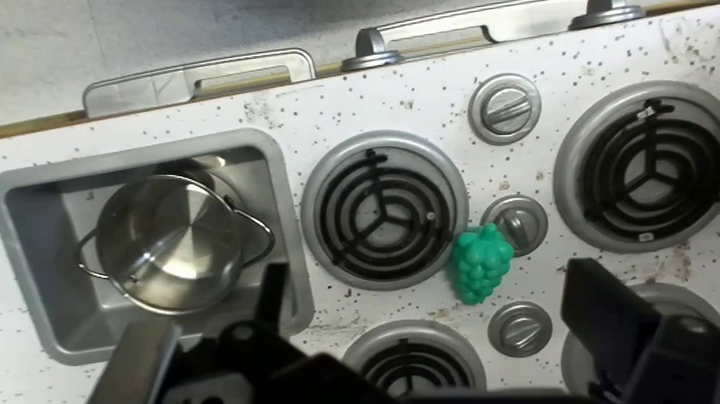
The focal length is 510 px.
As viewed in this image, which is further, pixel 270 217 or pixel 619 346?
pixel 270 217

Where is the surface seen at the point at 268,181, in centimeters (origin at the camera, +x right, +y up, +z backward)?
(-7.8, 1.8, -43.2)

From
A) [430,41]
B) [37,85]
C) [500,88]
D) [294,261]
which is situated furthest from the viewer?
[37,85]

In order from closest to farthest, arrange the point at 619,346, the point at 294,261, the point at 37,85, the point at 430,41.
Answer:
the point at 619,346 → the point at 294,261 → the point at 430,41 → the point at 37,85

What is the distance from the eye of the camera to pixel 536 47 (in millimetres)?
377

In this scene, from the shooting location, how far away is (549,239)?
41.7 cm

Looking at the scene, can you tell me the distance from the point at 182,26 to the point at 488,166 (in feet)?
2.36

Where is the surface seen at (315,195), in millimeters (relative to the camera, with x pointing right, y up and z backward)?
(-36, 5, -406)

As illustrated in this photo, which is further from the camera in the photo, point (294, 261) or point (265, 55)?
point (265, 55)

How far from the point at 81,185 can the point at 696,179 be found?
49.9cm

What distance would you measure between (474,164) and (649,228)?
141 mm

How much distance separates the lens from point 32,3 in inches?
35.45

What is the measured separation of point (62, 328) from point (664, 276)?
536 millimetres

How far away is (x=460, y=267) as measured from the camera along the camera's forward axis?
39.8 centimetres

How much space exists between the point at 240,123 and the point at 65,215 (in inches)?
8.19

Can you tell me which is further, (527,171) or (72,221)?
(72,221)

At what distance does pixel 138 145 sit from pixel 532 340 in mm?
363

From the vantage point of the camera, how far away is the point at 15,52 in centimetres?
92.6

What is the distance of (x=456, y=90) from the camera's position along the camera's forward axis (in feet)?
1.27

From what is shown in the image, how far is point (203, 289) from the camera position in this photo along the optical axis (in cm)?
46.3

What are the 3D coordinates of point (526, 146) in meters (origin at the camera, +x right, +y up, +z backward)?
(0.128, 0.042, -0.397)

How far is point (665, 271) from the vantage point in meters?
0.42

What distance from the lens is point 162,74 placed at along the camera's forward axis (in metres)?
0.52
